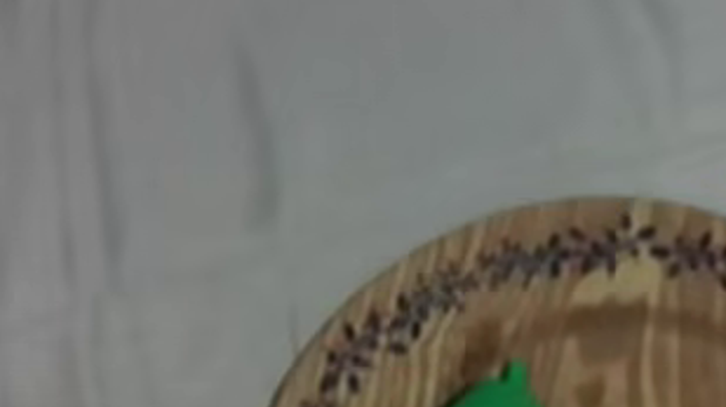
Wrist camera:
Tell me if the spot at (539, 85) is beyond 80 cm from the camera. (yes/no) -> no
Tell me the distance from the viewpoint to the spot at (680, 43). I need it in centimetres. Number only. -> 47.8
how far away is the spot at (539, 85) from the spot at (489, 212)
I need it in centimetres. Number only. -> 8.1
What's the range from the camera to the spot at (466, 363) (centimetres)? Number only. -> 39.7
Give an estimate of the distance between the spot at (407, 222) and the spot at (386, 323). I need it in centimetres. Number only. -> 5.6
